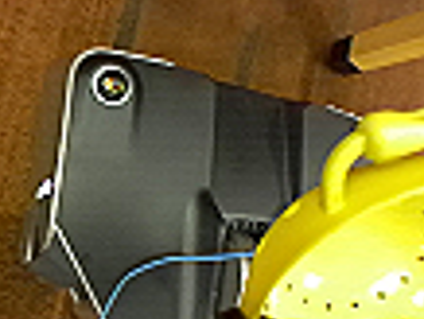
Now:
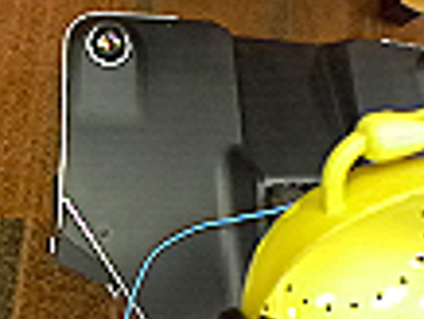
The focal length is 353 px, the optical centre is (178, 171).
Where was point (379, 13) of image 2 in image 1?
[329, 62]
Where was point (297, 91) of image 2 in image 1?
[258, 141]
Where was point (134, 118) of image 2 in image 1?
[125, 156]
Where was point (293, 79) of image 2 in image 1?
[257, 130]
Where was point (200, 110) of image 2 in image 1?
[180, 154]
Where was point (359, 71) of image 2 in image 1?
[309, 134]
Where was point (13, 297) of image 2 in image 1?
out of view
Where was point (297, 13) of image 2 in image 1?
[264, 49]
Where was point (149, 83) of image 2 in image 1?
[141, 124]
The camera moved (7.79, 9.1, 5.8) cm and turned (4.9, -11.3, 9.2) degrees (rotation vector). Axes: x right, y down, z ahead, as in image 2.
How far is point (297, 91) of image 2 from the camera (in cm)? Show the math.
Match in image 1: (258, 141)
Lens distortion: small
Corrected for the turn = (258, 141) rotated by (-4.9, 11.3, -9.2) degrees = (331, 151)
Shift in y = 151 − 91 = 60 px
Pixels from centre = 151 − 171 = -20 px
Depth = (focal length × move down − pixels from centre × move ahead) ÷ shift = (353 × 9.1 − (-20) × 5.8) ÷ 60 = (3212.3 − (-116)) ÷ 60 = 3328.3 ÷ 60 = 55.5 cm
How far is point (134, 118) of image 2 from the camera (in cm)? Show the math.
Match in image 1: (125, 156)
Lens distortion: small
Corrected for the turn = (125, 156) rotated by (-4.9, 11.3, -9.2) degrees = (195, 189)
Shift in y = 189 − 118 = 71 px
Pixels from centre = 189 − 171 = 18 px
Depth = (focal length × move down − pixels from centre × move ahead) ÷ shift = (353 × 9.1 − 18 × 5.8) ÷ 71 = (3212.3 − 104.4) ÷ 71 = 3107.9 ÷ 71 = 43.8 cm
